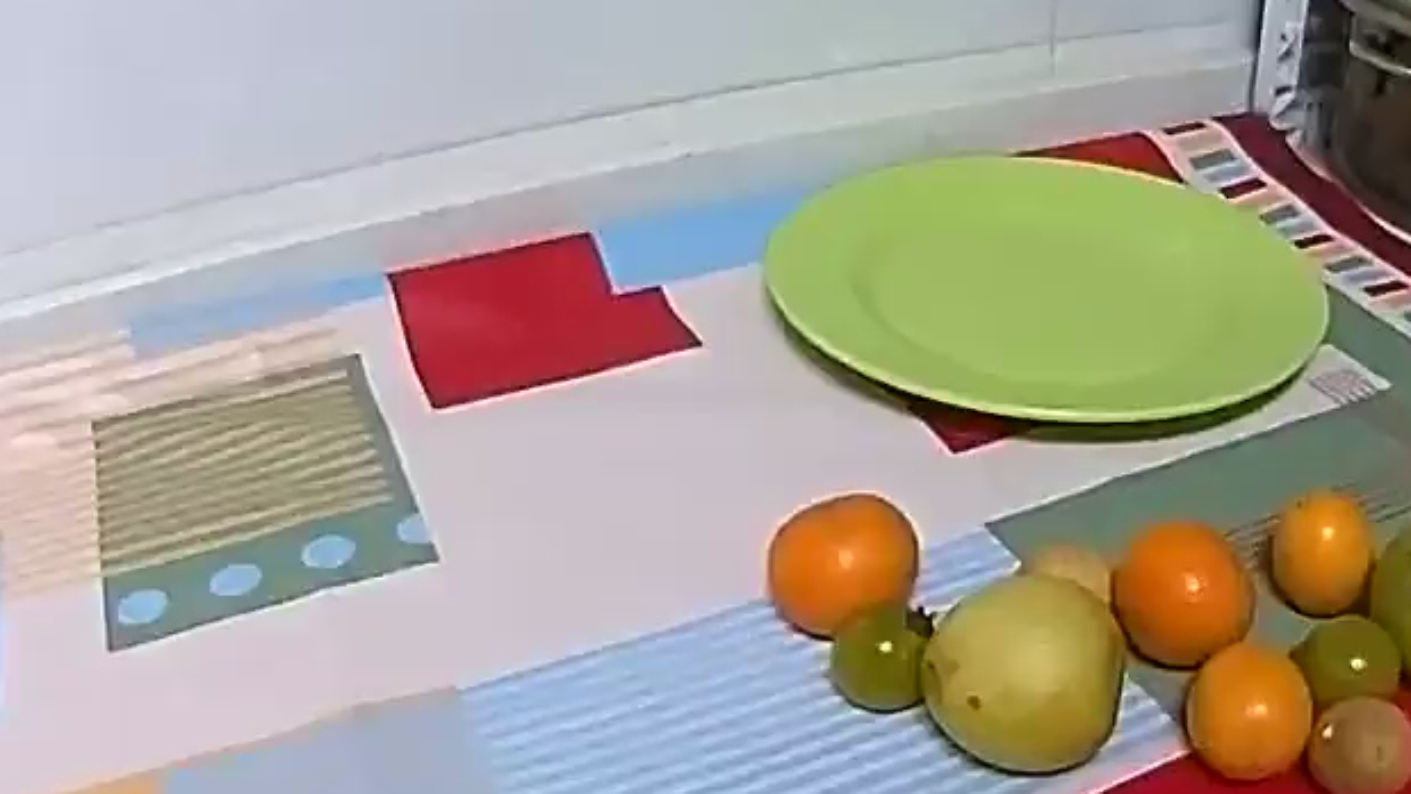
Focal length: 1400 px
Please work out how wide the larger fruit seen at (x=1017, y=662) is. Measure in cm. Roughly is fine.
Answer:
Approx. 5 centimeters.
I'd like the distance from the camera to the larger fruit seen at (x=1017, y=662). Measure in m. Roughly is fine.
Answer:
Approx. 0.32 meters.
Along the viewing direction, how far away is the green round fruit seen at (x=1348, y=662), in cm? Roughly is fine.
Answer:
Approx. 34 centimeters.
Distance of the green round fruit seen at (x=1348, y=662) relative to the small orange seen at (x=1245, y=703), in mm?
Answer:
Approx. 37 millimeters.
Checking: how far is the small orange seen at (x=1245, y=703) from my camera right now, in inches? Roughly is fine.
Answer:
Approx. 13 inches.
